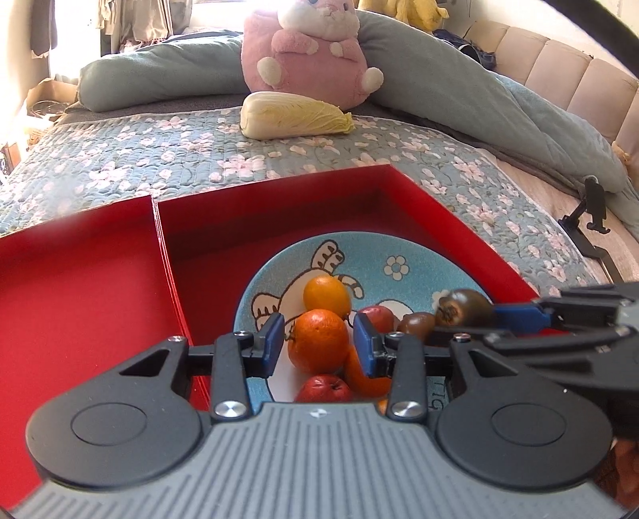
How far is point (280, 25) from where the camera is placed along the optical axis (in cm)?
51.5

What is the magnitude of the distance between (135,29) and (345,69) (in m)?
1.959

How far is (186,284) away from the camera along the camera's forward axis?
22.0 cm

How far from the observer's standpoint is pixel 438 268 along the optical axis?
24.8 centimetres

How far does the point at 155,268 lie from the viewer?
230 mm

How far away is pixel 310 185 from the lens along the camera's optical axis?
0.873 ft

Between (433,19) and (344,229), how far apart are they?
175.5 centimetres

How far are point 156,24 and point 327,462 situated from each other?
2382mm

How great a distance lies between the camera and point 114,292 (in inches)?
8.00

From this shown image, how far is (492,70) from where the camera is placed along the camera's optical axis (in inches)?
52.49

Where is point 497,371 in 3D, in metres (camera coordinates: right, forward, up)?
(0.054, 0.074, -0.037)

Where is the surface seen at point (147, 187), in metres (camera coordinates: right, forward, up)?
(-0.216, 0.323, 0.079)

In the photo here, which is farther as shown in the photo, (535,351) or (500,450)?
(535,351)

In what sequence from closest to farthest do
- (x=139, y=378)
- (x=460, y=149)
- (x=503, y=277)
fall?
(x=139, y=378)
(x=503, y=277)
(x=460, y=149)

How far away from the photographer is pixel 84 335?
0.551 feet

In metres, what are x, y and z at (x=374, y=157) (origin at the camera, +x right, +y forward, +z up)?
(0.088, 0.464, 0.151)

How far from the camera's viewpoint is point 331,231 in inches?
11.49

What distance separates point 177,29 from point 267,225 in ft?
7.287

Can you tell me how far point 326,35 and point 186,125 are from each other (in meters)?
0.351

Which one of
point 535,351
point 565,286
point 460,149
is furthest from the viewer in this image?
point 460,149

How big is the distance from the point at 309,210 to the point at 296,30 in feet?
1.600

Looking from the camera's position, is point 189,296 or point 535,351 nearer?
point 535,351
